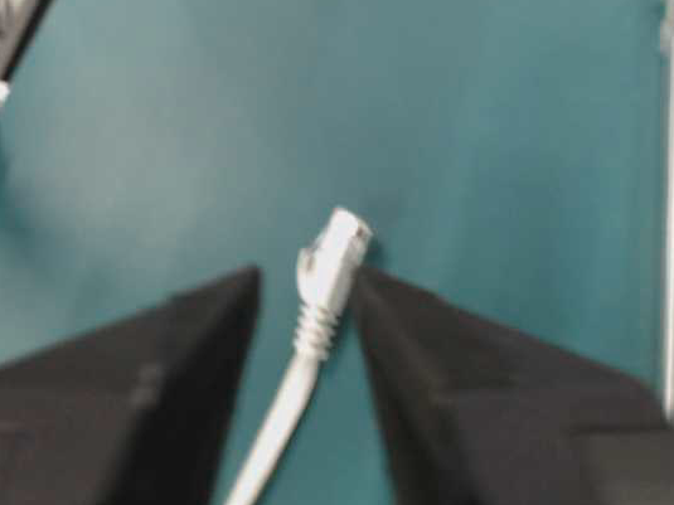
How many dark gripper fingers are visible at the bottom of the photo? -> Two
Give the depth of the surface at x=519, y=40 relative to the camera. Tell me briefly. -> It's roughly 24.4 cm from the lens.
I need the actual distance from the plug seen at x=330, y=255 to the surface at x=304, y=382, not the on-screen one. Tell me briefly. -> About 3.4 cm, straight-line.
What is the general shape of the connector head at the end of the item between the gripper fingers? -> Rectangular, like a small block
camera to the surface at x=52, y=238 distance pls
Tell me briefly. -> Roughly 23.8 cm from the viewpoint.
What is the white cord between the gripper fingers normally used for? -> Connecting electronic devices
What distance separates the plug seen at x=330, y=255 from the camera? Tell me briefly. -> Close to 21.2 cm.
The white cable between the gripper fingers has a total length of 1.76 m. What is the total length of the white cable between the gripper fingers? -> The total length of the white cable is 1.76 m.
